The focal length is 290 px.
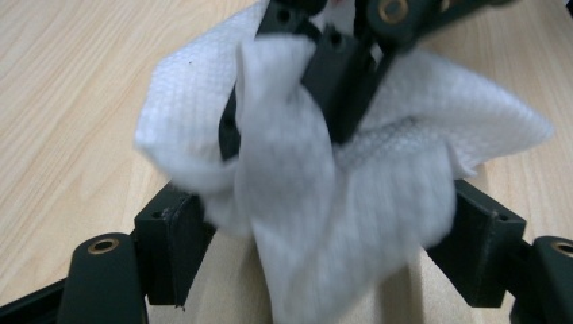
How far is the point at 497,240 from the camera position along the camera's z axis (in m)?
0.060

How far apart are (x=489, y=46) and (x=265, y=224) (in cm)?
18.0

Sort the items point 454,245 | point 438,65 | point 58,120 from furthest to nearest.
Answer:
point 58,120 > point 454,245 > point 438,65

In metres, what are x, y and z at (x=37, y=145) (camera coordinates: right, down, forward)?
(-0.135, -0.009, 0.157)

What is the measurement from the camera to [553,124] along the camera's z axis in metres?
0.136

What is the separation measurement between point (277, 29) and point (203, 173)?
38 millimetres

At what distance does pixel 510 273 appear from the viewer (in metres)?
0.061

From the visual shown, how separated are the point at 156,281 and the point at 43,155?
137mm

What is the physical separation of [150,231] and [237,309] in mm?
61

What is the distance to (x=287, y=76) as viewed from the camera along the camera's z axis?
0.048 metres

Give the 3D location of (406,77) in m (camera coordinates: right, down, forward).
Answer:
(0.021, -0.015, 0.051)

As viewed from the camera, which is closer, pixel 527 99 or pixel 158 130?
pixel 158 130

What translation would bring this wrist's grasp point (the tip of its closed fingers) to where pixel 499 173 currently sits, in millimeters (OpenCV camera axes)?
(82, -1, 13)

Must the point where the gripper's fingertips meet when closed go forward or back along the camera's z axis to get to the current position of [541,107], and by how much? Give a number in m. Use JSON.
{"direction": "forward", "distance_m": 0.030}

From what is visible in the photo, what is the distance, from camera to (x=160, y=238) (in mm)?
61

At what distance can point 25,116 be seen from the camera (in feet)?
0.556

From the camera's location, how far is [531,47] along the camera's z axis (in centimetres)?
16.4

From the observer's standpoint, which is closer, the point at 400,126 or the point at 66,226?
the point at 400,126

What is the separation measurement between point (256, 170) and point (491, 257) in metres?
0.053

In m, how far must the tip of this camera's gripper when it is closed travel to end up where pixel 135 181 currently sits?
0.086

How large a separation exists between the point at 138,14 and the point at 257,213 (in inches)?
8.76

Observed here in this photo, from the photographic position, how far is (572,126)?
0.135 meters

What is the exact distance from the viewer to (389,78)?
0.051 metres

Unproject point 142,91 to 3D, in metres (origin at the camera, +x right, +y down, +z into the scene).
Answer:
(-0.084, -0.042, 0.172)

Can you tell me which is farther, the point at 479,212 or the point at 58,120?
the point at 58,120

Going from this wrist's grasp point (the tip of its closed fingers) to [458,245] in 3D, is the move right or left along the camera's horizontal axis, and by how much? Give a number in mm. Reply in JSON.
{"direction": "right", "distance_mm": 31}

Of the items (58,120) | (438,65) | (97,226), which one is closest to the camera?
(438,65)
